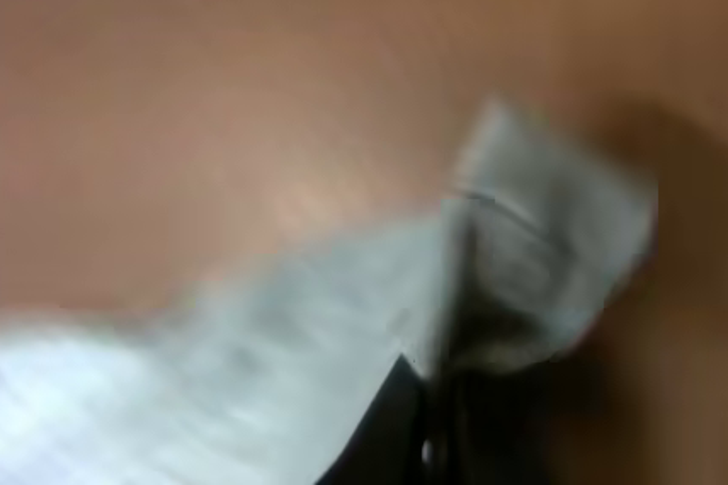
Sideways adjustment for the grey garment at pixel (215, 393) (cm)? Left: 7.1 cm.
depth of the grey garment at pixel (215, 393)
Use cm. 17.6 cm.
